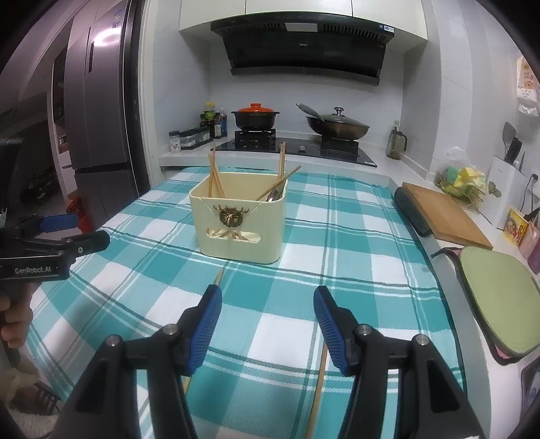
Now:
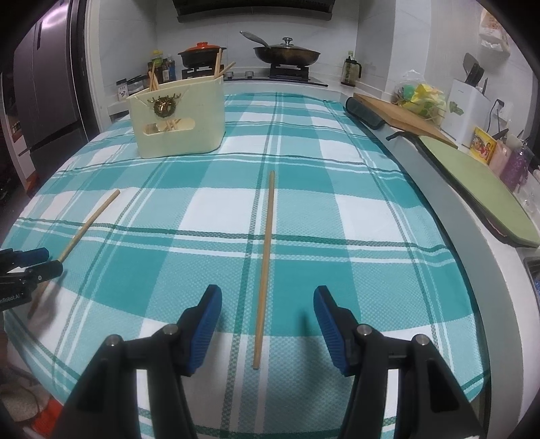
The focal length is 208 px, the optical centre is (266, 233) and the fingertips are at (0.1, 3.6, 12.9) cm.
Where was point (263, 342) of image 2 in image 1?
out of view
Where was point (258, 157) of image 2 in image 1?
[316, 279]
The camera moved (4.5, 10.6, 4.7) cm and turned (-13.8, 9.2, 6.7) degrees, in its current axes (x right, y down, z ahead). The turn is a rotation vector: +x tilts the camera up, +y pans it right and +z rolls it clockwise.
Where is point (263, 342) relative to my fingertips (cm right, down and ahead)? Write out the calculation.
In image 1: out of view, so can't triangulate
Estimated depth ~ 13.5 cm
Right of the camera ~ -0.2 cm
Down from the camera ~ 7.9 cm
Offset = (right, down, depth) - fingertips = (-0.2, 7.9, 13.5) - (0.1, 3.6, 12.9) = (-0.3, 4.3, 0.6) cm
Would closing now pinch that exact spot? no
